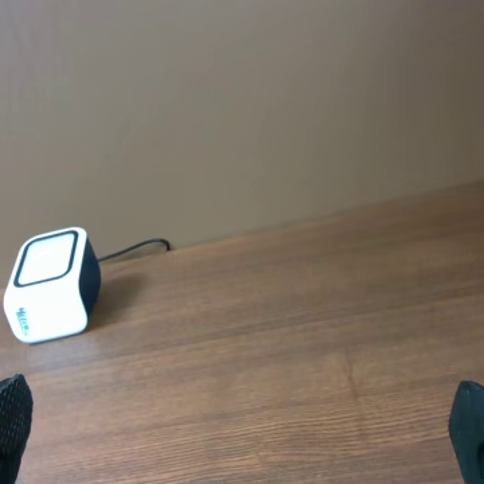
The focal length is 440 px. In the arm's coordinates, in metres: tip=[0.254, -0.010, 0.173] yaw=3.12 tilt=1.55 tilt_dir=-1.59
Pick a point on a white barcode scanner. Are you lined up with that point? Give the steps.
White barcode scanner: pixel (54, 283)
Spot straight below the gripper: below the picture
Offset right in the picture ≈ -0.242 m
Offset up in the picture ≈ 0.344 m
Picture right, in the arm's axes = (cos(yaw), sin(yaw)) = (cos(3.12), sin(3.12)) = (-1.000, 0.022)
Picture up, in the arm's axes = (-sin(yaw), cos(yaw)) = (-0.022, -1.000)
Move = offset right × picture right + offset up × picture up = -0.242 × (-1.000, 0.022) + 0.344 × (-0.022, -1.000) = (0.234, -0.349) m
New position = tip + move = (0.254, -0.010) + (0.234, -0.349) = (0.488, -0.359) m
Distance to move = √(0.234² + (-0.349)²) = 0.420 m
Lined up (within 0.02 m)? 0.420 ≥ 0.02, so no
